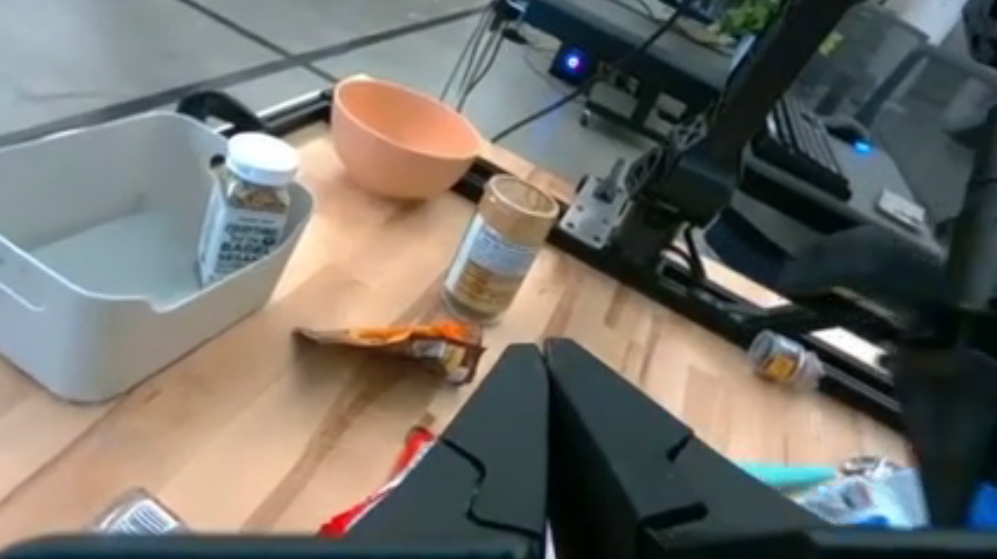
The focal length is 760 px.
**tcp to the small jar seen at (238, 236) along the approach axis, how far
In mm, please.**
Approximately 365 mm

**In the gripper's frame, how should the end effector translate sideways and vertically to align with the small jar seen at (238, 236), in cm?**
Left: 15.9 cm, down: 11.0 cm

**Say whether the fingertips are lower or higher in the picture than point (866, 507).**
Higher

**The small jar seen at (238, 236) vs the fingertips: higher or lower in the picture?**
Higher

